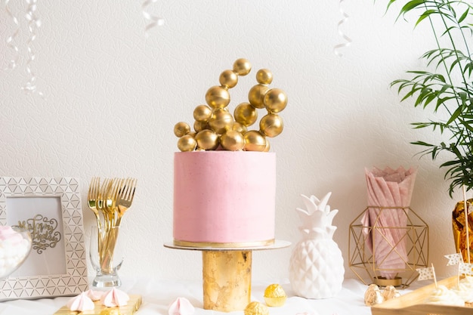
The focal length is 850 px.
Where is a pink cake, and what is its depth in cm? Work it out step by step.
Position in the image: (224, 199)
Edges: (174, 205), (275, 191)
Size in pixels = √((275 - 174)² + (205 - 191)²) = 102 px
Physical size ≈ 16.1 cm
Depth = focal length × physical size / size in pixels = 850 × 16.1 / 102 = 134.2 cm
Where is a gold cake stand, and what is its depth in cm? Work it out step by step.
Position in the image: (227, 275)
Edges: (203, 294), (282, 240)
Size in pixels = √((282 - 203)² + (294 - 240)²) = 96 px
Physical size ≈ 15.3 cm
Depth = focal length × physical size / size in pixels = 850 × 15.3 / 96 = 135.5 cm
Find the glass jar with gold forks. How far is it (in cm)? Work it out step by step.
Position in the image: (108, 226)
Edges: (103, 287), (112, 178)
Size in pixels = √((112 - 103)² + (287 - 178)²) = 109 px
Physical size ≈ 19.5 cm
Depth = focal length × physical size / size in pixels = 850 × 19.5 / 109 = 152.1 cm
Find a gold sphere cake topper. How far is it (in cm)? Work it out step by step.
Position in the image: (242, 117)
Edges: (178, 146), (281, 90)
Size in pixels = √((281 - 178)² + (146 - 90)²) = 117 px
Physical size ≈ 19.1 cm
Depth = focal length × physical size / size in pixels = 850 × 19.1 / 117 = 138.8 cm
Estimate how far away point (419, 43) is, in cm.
167.2
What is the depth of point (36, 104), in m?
1.625
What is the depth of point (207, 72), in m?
1.650
